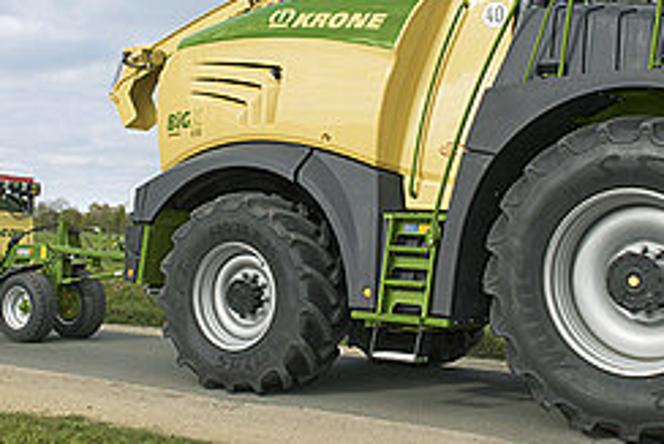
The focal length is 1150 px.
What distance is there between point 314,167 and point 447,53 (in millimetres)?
1315

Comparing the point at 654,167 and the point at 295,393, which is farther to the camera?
the point at 295,393

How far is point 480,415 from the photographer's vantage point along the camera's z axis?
820cm

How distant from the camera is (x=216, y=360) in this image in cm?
895

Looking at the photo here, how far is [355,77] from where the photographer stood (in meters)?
8.58

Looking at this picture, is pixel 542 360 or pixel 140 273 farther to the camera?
pixel 140 273

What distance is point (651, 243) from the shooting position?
7028mm

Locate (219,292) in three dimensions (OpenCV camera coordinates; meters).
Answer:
(-0.89, 0.55, 9.13)

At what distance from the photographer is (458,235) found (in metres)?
7.76

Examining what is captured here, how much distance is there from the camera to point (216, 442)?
22.1 feet

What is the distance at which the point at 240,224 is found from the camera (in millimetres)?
8745

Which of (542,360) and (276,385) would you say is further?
(276,385)

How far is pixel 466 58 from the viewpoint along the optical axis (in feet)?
27.6

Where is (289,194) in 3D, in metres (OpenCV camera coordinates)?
(-0.34, -0.22, 9.29)

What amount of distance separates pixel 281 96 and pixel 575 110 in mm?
2473

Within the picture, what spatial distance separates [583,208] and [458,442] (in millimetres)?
1606

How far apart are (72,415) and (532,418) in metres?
3.08

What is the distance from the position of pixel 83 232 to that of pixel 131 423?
5.20 metres

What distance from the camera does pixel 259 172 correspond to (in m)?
9.29

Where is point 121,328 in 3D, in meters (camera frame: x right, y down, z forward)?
(-2.62, 1.30, 14.36)

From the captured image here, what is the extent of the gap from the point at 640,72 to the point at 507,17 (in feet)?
4.73
